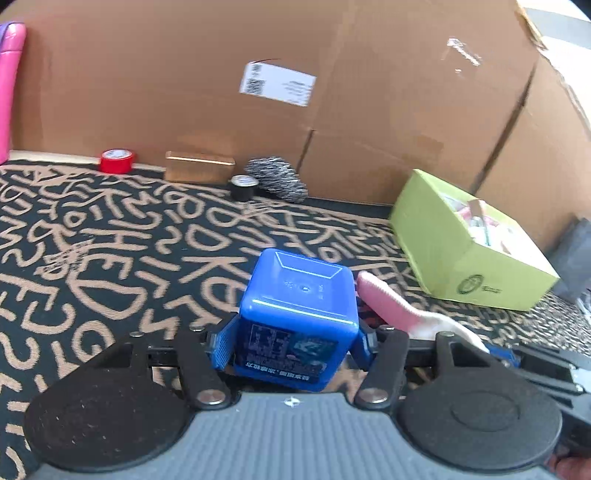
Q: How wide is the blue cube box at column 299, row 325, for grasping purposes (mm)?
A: 50 mm
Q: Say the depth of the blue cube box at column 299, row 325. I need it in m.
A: 0.106 m
